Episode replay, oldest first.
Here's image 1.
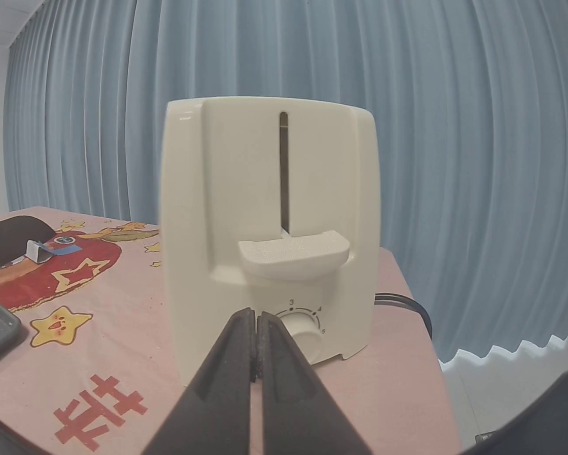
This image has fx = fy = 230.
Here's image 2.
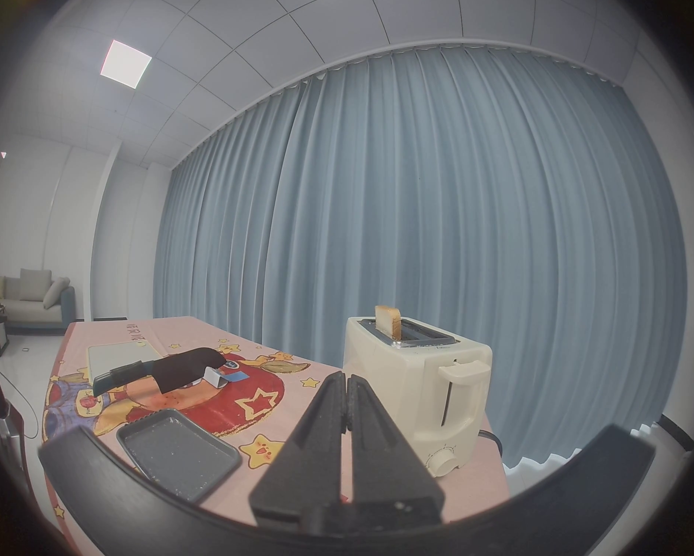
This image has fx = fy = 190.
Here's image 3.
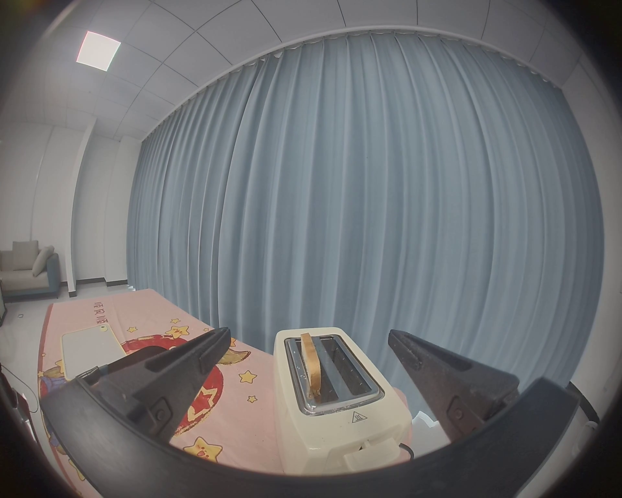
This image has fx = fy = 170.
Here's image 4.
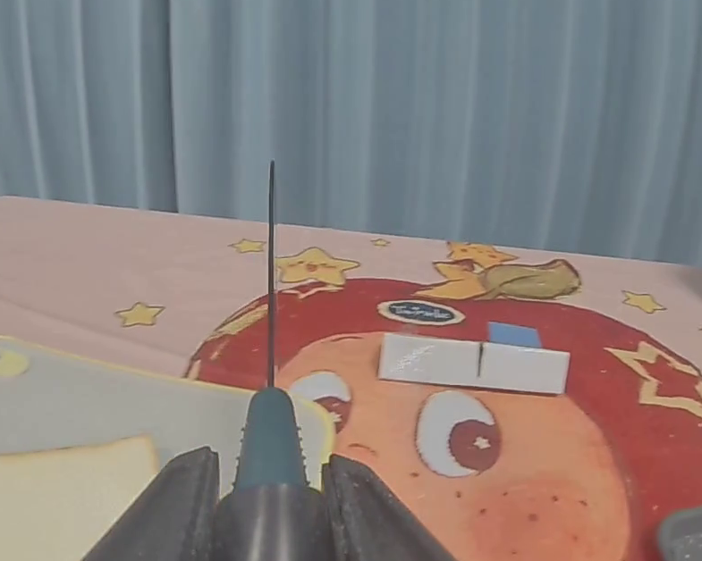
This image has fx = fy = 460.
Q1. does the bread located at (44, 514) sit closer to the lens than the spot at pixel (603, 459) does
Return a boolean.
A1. true

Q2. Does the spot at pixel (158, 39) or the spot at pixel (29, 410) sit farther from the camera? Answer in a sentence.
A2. Of the spot at pixel (158, 39) and the spot at pixel (29, 410), the one farther from the camera is the spot at pixel (158, 39).

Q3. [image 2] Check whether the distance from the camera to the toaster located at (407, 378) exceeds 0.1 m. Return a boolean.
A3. true

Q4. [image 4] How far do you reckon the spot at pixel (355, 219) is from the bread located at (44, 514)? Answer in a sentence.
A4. The direct distance between the spot at pixel (355, 219) and the bread located at (44, 514) works out to 0.908 m.

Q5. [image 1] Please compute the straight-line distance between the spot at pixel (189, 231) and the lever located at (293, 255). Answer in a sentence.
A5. From the spot at pixel (189, 231) to the lever located at (293, 255) it is 0.046 m.

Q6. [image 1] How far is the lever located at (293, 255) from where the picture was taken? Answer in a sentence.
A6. Along the camera's viewing axis, the lever located at (293, 255) is 0.098 m out.

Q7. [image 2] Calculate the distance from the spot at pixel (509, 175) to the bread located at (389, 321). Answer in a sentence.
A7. Measured point to point, the spot at pixel (509, 175) and the bread located at (389, 321) are 1.023 m apart.

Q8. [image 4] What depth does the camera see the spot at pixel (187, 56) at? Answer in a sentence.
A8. Measured from the camera, the spot at pixel (187, 56) is 0.879 m away.

